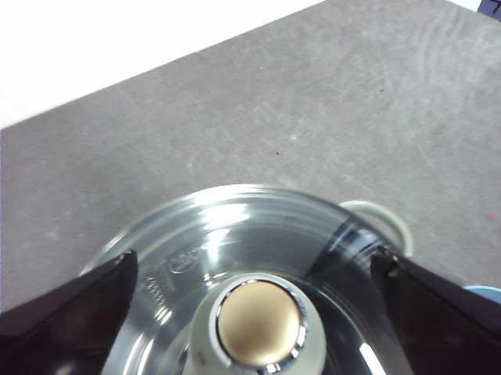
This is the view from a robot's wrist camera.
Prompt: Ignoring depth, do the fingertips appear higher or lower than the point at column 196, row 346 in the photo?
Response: Higher

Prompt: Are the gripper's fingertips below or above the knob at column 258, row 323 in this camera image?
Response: Above

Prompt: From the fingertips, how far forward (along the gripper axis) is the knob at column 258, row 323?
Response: Around 3.0 centimeters

